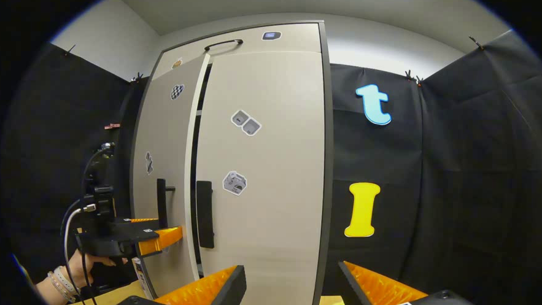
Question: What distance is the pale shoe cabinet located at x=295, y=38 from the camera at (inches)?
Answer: 17.1

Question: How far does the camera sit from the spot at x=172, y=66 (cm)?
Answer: 52.1

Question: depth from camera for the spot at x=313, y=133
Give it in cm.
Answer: 35.9

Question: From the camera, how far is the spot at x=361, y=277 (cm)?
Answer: 9.6

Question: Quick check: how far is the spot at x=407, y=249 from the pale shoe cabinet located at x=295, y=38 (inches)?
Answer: 48.7

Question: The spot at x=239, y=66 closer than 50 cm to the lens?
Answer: yes

